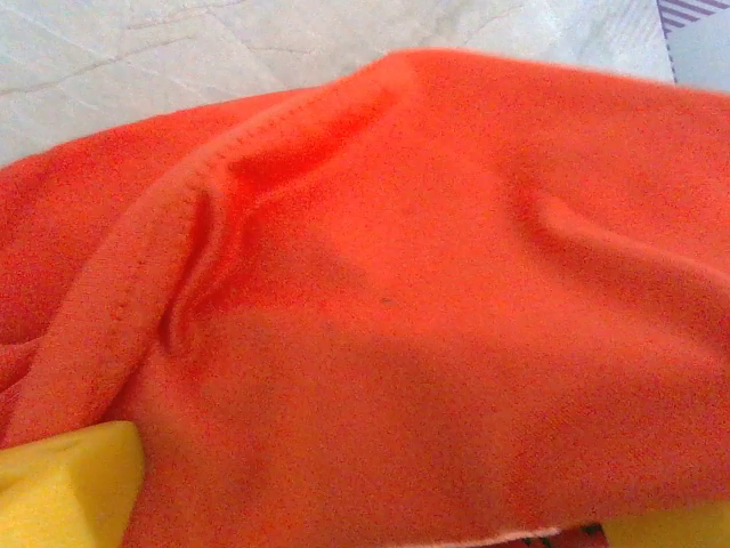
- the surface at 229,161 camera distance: 9 centimeters
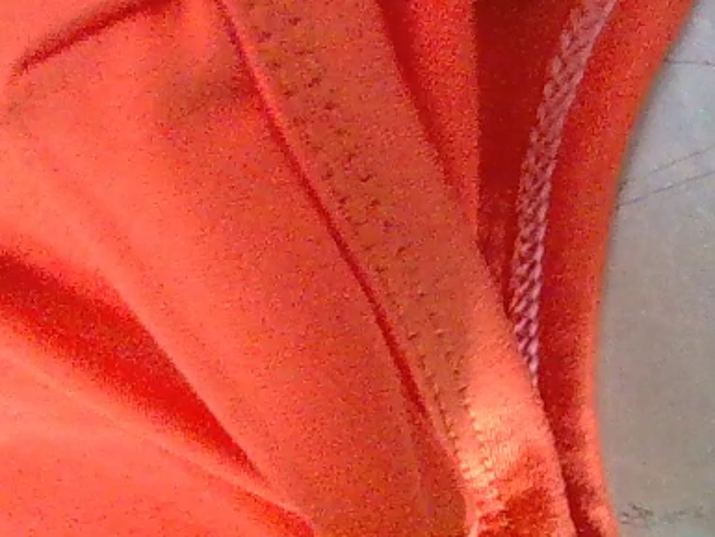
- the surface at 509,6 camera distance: 8 centimeters
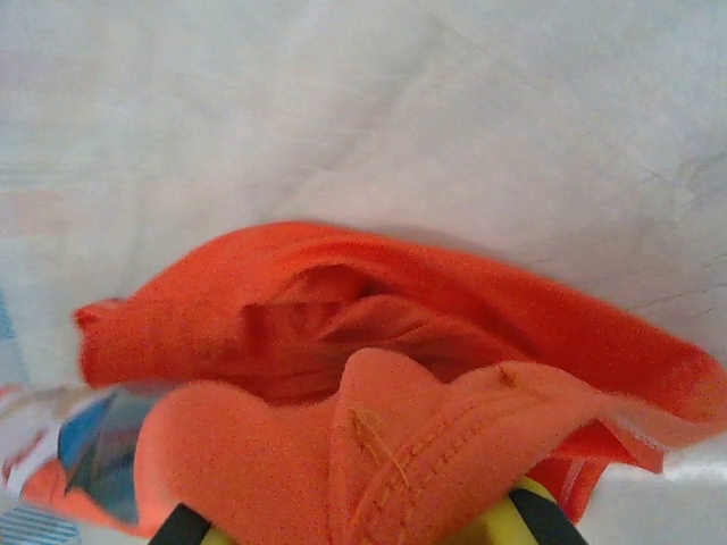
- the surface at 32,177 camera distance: 52 centimeters
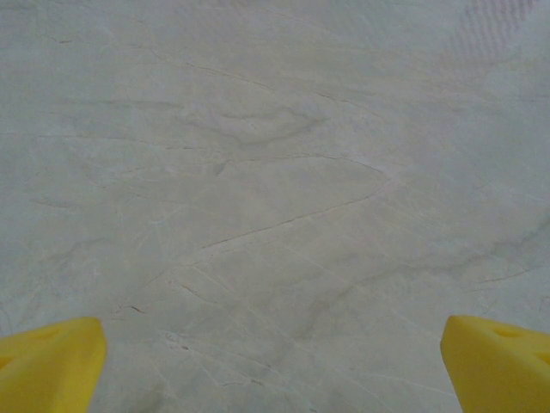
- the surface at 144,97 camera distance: 23 centimeters
